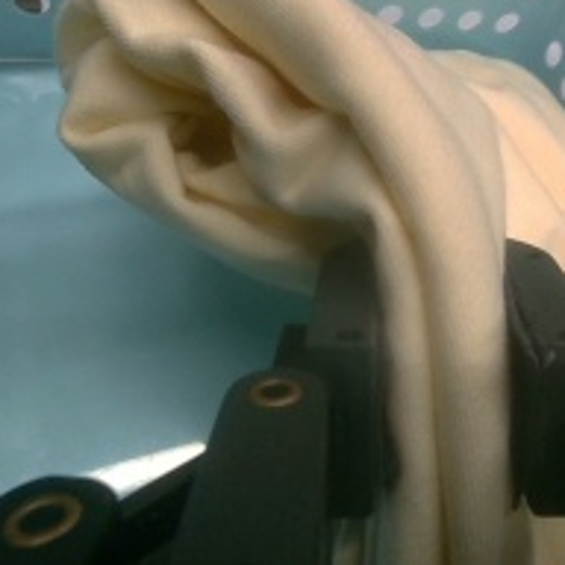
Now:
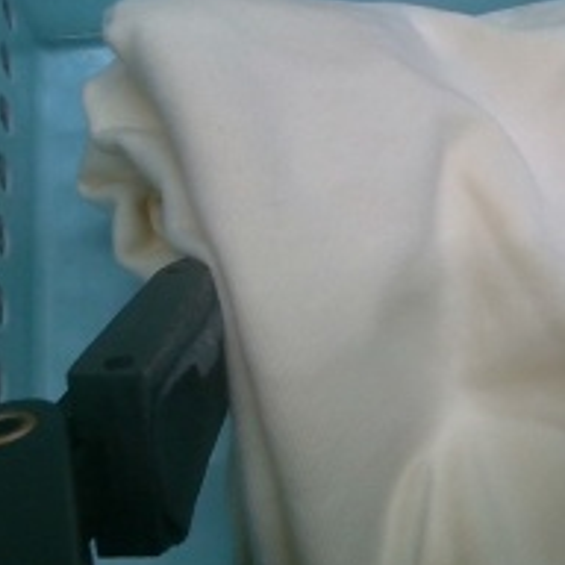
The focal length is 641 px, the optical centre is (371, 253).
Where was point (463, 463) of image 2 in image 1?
hidden
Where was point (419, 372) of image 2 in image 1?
hidden
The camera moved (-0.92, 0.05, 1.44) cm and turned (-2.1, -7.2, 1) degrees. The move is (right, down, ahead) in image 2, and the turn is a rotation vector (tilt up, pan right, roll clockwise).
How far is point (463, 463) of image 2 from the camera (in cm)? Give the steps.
Match in image 1: hidden, so can't triangulate
Depth by eye ≈ 8.3 cm
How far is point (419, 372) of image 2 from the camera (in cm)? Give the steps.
Match in image 1: hidden, so can't triangulate
Depth by eye ≈ 8.8 cm
